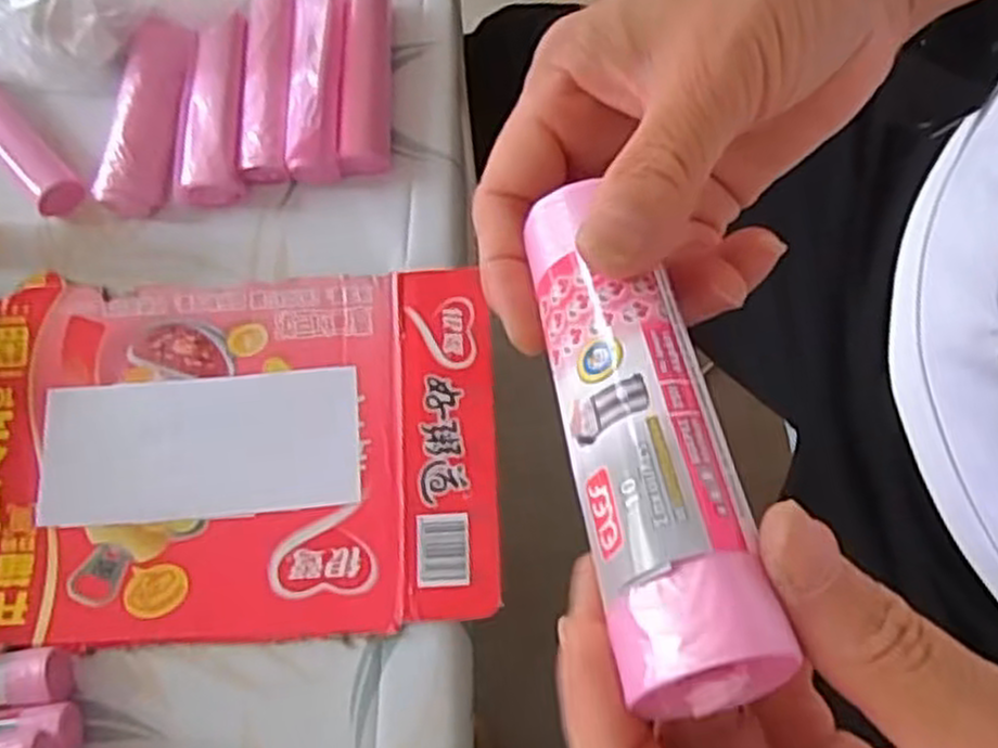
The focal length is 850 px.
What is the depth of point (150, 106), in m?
0.500
